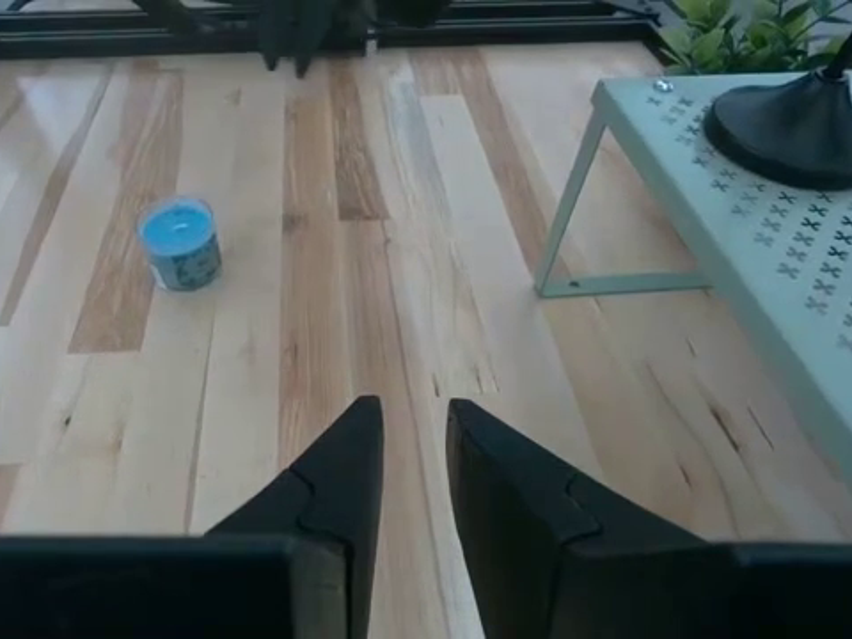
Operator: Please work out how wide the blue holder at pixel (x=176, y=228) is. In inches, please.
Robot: 1.8
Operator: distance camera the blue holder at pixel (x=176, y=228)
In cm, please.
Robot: 37.9
